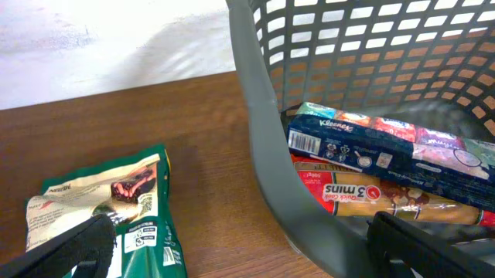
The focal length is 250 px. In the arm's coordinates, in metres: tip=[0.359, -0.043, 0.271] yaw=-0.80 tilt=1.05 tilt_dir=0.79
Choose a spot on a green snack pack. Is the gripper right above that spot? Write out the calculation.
Green snack pack: at (115, 208)
Where the gripper would land: below the image
Error right in the image: about -0.177 m
Error up in the image: about 0.078 m
Image right, in the arm's axes = (cos(yaw), sin(yaw)) = (cos(-0.80), sin(-0.80)) = (0.697, -0.717)
Image up, in the arm's axes = (-sin(yaw), cos(yaw)) = (0.717, 0.697)
Move = error right * image right + error up * image up = -0.177 * (0.697, -0.717) + 0.078 * (0.717, 0.697) = (-0.067, 0.181) m
Target = tip + move = (0.359, -0.043) + (-0.067, 0.181) = (0.292, 0.138) m
Distance to move = sqrt((-0.067)^2 + 0.181^2) = 0.193 m
Lined up (within 0.02 m)? 0.193 >= 0.02, so no
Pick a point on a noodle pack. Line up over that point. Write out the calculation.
Noodle pack: at (363, 192)
Where the gripper would land: below the image
Error right in the image: about 0.143 m
Error up in the image: about 0.102 m
Image right, in the arm's axes = (cos(yaw), sin(yaw)) = (cos(-0.80), sin(-0.80)) = (0.697, -0.717)
Image up, in the arm's axes = (-sin(yaw), cos(yaw)) = (0.717, 0.697)
Move = error right * image right + error up * image up = 0.143 * (0.697, -0.717) + 0.102 * (0.717, 0.697) = (0.173, -0.031) m
Target = tip + move = (0.359, -0.043) + (0.173, -0.031) = (0.532, -0.074) m
Distance to move = sqrt(0.173^2 + (-0.031)^2) = 0.176 m
Lined up already (within 0.02 m)? 0.176 >= 0.02, so no
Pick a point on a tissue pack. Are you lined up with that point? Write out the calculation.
Tissue pack: at (387, 146)
Where the gripper would land: below the image
Error right in the image: about 0.167 m
Error up in the image: about 0.143 m
Image right, in the arm's axes = (cos(yaw), sin(yaw)) = (cos(-0.80), sin(-0.80)) = (0.697, -0.717)
Image up, in the arm's axes = (-sin(yaw), cos(yaw)) = (0.717, 0.697)
Move = error right * image right + error up * image up = 0.167 * (0.697, -0.717) + 0.143 * (0.717, 0.697) = (0.219, -0.020) m
Target = tip + move = (0.359, -0.043) + (0.219, -0.020) = (0.578, -0.063) m
Distance to move = sqrt(0.219^2 + (-0.020)^2) = 0.220 m
Lined up (within 0.02 m)? 0.220 >= 0.02, so no
